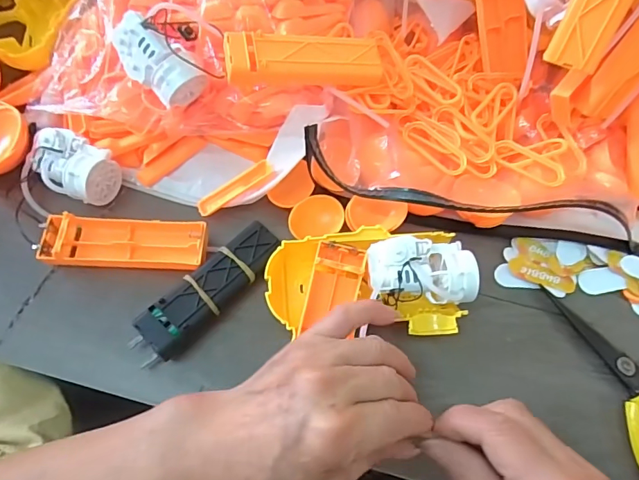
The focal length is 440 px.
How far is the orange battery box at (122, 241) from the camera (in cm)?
31.2
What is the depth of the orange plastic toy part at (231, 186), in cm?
33.3
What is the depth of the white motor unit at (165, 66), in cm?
31.8
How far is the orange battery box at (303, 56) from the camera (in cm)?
31.0
